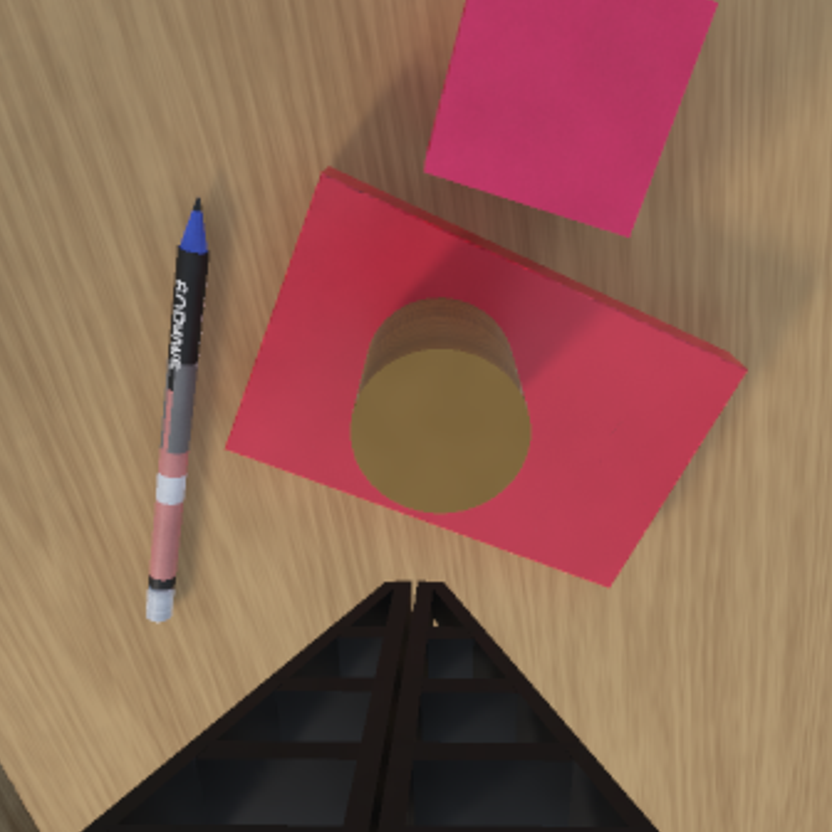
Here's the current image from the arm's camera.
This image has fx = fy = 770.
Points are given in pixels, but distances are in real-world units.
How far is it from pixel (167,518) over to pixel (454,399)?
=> 10.9 cm.
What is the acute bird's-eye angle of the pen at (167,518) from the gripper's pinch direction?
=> 76°.
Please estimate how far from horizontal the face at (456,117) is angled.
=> 0°.
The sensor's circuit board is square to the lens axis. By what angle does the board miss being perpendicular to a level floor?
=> 67°.
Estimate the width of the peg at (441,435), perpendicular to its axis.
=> 3.8 cm.
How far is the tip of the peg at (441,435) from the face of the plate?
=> 4.0 cm.
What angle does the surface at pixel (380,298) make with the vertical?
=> 89°.
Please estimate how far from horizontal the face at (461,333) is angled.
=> 90°.
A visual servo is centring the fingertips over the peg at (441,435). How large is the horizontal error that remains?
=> 1.1 cm.
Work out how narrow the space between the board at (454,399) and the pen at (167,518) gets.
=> 1.1 cm.
